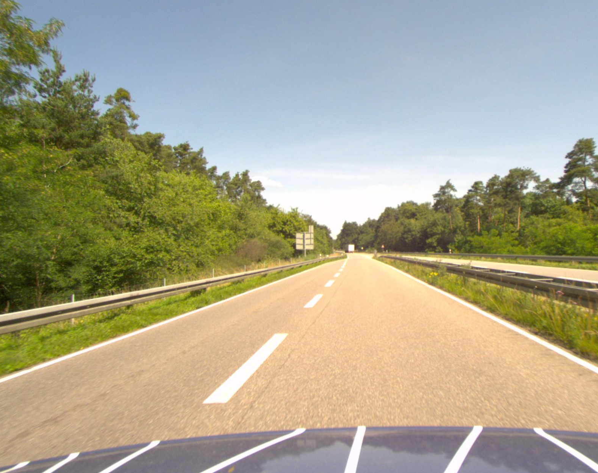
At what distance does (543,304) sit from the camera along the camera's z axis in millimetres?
5823

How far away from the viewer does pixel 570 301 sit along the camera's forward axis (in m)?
5.06

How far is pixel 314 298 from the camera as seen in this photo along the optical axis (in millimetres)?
12297

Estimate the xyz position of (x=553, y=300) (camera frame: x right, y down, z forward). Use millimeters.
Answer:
(4612, 1150, 5442)

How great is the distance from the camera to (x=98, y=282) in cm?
1876

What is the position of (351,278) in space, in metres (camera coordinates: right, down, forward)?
(3.28, 2.51, 20.18)

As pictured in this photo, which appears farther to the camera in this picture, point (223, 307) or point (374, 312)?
point (223, 307)

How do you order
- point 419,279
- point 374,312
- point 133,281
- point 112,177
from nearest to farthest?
point 374,312 < point 419,279 < point 133,281 < point 112,177

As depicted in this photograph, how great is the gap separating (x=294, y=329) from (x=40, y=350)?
14.5 feet

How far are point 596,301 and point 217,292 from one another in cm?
1273

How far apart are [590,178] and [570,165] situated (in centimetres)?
366

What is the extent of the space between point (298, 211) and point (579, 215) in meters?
39.5

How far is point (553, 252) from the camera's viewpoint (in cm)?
2536

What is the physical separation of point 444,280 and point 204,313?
28.9ft

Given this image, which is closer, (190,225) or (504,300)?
(504,300)

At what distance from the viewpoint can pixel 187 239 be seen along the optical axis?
94.4 ft

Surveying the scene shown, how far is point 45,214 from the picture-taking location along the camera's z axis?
10807mm

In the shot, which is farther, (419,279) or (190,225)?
(190,225)

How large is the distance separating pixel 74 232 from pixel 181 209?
32.1ft

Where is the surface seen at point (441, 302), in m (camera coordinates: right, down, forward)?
(4.46, 2.05, 9.91)

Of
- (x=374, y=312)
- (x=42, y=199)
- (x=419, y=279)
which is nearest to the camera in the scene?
(x=374, y=312)

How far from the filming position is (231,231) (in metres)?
37.4

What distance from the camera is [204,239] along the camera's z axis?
30.9 meters
